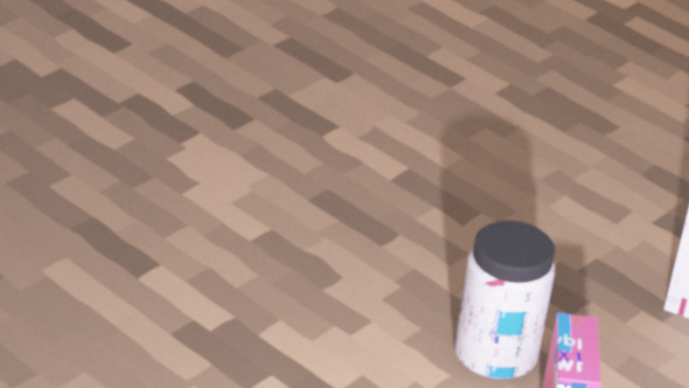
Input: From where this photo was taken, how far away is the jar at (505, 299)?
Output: about 1.30 m
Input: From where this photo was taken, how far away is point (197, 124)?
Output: about 1.60 m
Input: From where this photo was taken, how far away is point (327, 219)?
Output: about 1.50 m
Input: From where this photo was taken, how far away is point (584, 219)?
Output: about 1.53 m
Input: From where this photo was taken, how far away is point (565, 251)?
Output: about 1.49 m
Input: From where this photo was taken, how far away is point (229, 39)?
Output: about 1.72 m
